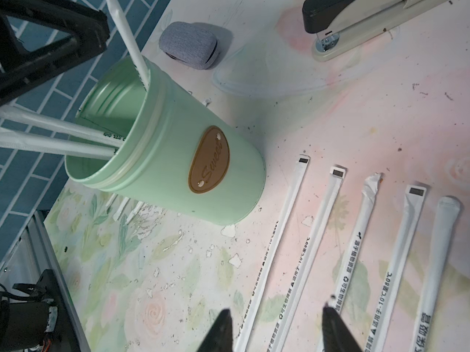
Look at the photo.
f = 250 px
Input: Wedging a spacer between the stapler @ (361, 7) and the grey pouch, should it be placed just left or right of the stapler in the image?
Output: Left
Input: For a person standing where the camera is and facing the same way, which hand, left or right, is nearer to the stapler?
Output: Right
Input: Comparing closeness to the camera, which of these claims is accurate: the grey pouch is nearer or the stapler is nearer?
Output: The stapler is nearer
